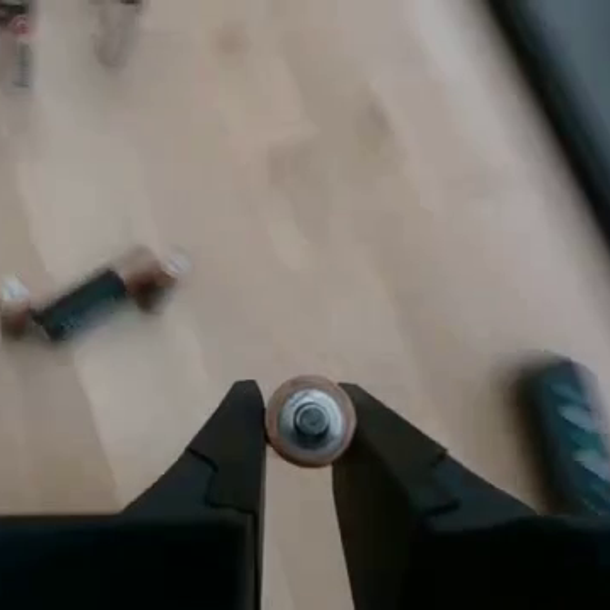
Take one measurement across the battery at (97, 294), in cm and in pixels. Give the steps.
True size ≈ 6.6 cm
Edge pixels: (0, 318), (183, 273)
Size in pixels = √((183 - 0)² + (318 - 273)²) = 188 px
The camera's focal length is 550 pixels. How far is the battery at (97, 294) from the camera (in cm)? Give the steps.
Distance from the camera = focal length × true size / size in pixels = 550 × 6.6 / 188 = 19.3 cm
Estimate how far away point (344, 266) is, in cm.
24.1
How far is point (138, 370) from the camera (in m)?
0.20
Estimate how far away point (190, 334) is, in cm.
20.7
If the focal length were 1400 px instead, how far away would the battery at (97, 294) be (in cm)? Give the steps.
Distance from the camera = focal length × true size / size in pixels = 1400 × 6.6 / 188 = 49.1 cm
